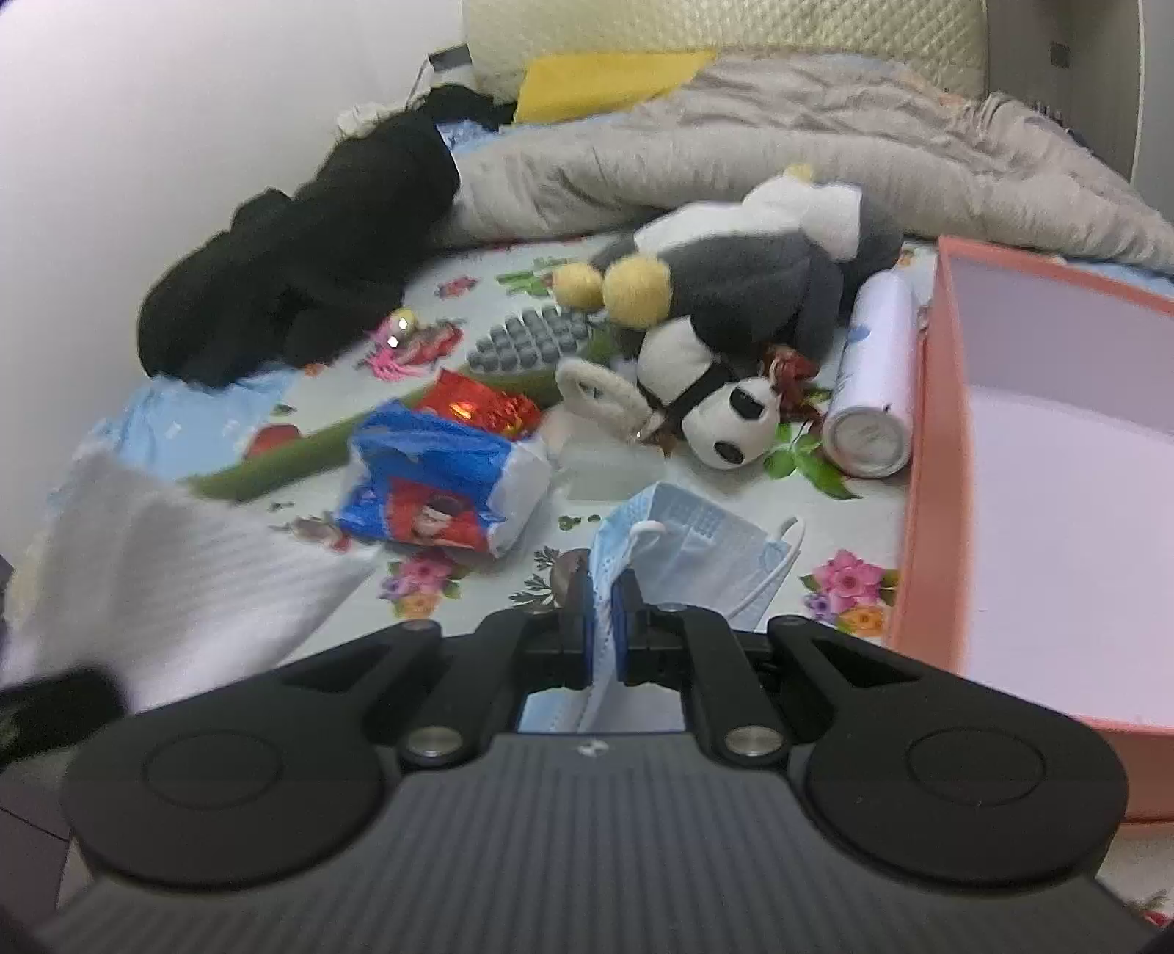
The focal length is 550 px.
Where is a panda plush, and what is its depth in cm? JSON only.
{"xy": [687, 392], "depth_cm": 33.5}
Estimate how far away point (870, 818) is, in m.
0.039
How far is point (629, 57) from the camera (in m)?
1.434
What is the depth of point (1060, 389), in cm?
31.6
